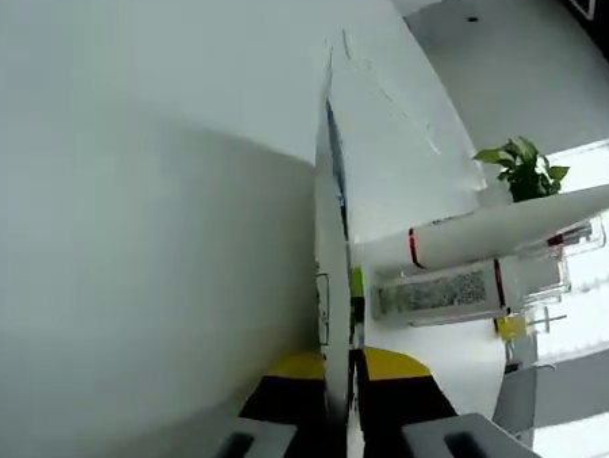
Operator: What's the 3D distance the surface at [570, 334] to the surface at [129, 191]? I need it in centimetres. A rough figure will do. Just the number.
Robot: 269
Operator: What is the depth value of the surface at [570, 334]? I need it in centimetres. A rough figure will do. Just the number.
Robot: 143
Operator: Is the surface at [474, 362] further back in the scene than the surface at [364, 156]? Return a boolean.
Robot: true
